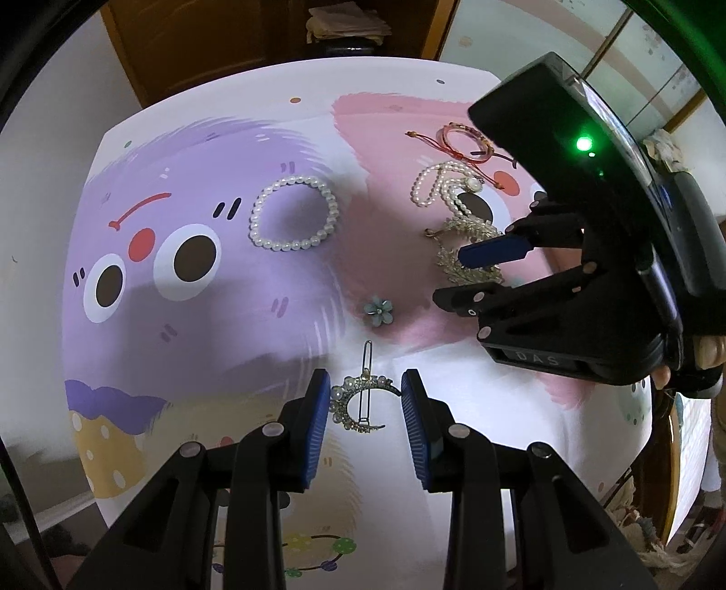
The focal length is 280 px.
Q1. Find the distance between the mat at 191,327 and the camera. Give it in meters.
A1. The depth is 0.182 m.

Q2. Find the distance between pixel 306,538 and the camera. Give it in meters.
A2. The depth is 0.153 m.

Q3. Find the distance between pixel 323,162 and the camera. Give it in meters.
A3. The depth is 0.228 m.

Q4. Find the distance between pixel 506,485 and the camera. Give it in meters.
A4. The depth is 0.062 m.

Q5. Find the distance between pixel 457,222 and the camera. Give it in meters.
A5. The depth is 0.225 m.

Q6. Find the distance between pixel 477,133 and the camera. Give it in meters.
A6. The depth is 0.261 m.

